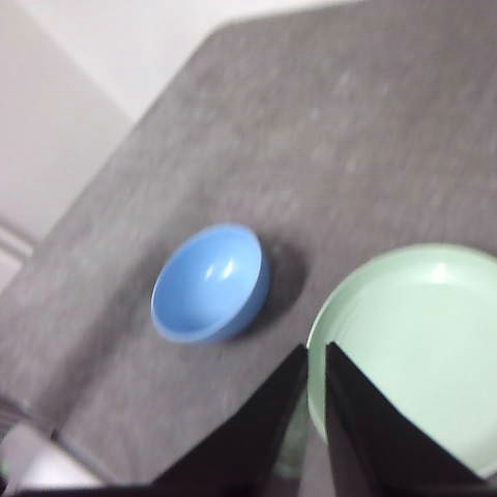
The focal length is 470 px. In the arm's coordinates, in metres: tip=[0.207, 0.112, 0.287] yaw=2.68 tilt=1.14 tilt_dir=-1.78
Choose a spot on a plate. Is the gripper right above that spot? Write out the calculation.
Plate: pixel (441, 353)
Going straight down, the gripper lands: below the image
Gap right in the image ≈ -0.017 m
Gap up in the image ≈ 0.124 m
Image right, in the arm's axes = (cos(yaw), sin(yaw)) = (cos(2.68), sin(2.68)) = (-0.895, 0.445)
Image up, in the arm's axes = (-sin(yaw), cos(yaw)) = (-0.445, -0.895)
Move = gap right × image right + gap up × image up = -0.017 × (-0.895, 0.445) + 0.124 × (-0.445, -0.895) = (-0.040, -0.119) m
New position = tip + move = (0.207, 0.112) + (-0.040, -0.119) = (0.167, -0.007) m
Length of the move = √((-0.040)² + (-0.119)²) = 0.126 m
Lined up (within 0.02 m)? 0.126 ≥ 0.02, so no
